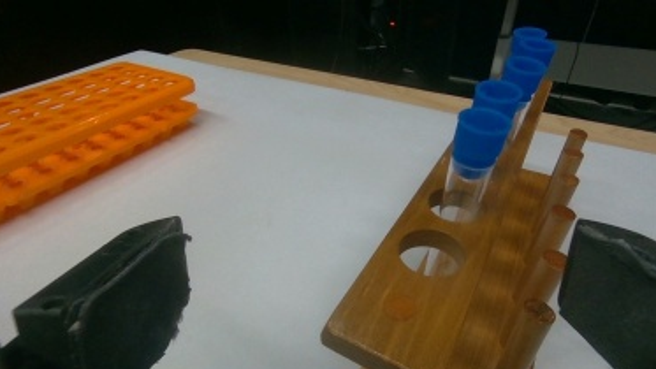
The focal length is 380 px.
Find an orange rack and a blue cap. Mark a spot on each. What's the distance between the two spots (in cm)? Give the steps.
Orange rack: at (50, 134), depth ≈ 29.4 cm
Blue cap: at (498, 94), depth ≈ 14.4 cm
Offset across the image ≈ 28.3 cm
Depth offset = 29.4 − 14.4 = 15.0 cm
Distance = √(offset across the image² + depth offset²) = √(28.3² + 15.0²) = 32.0 cm
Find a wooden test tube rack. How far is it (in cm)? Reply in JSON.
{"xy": [417, 325], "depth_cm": 10.8}
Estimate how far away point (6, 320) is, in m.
0.216
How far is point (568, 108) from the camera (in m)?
1.819
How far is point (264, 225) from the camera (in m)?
0.275
